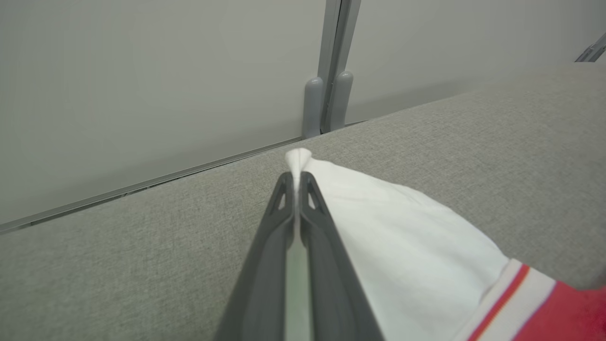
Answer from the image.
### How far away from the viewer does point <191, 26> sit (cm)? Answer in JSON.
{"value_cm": 28.4}

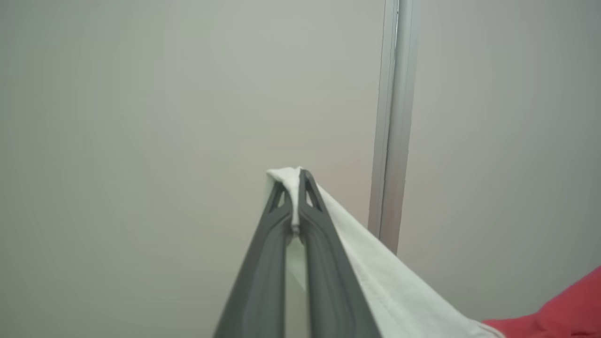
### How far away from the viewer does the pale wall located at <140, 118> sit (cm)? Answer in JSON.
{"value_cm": 35.1}

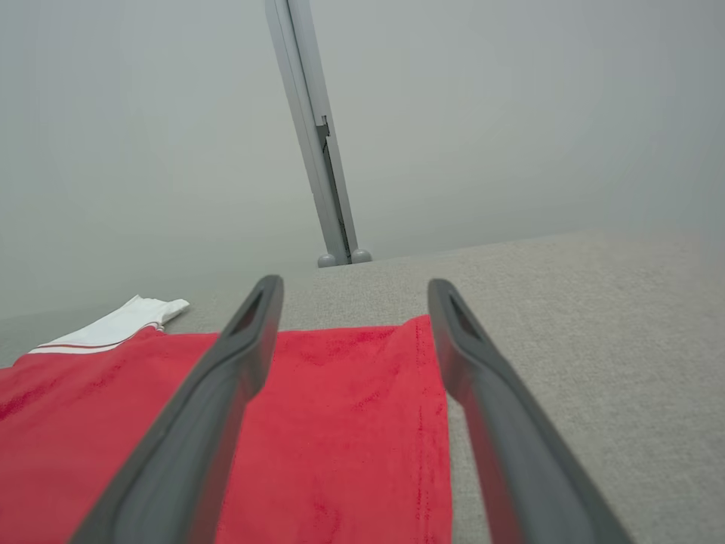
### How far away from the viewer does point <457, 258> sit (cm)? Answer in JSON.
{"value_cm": 41.3}

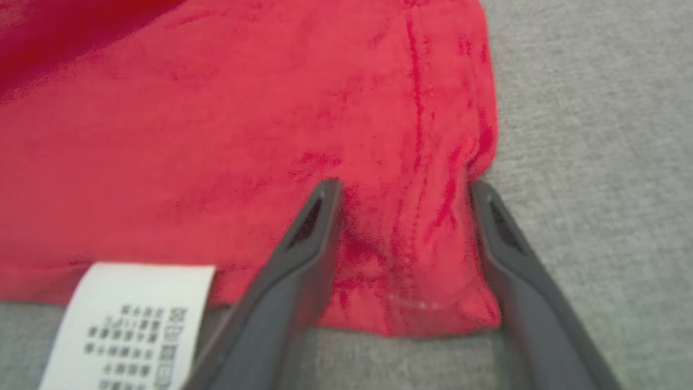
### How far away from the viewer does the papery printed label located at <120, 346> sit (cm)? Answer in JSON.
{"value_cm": 8.6}

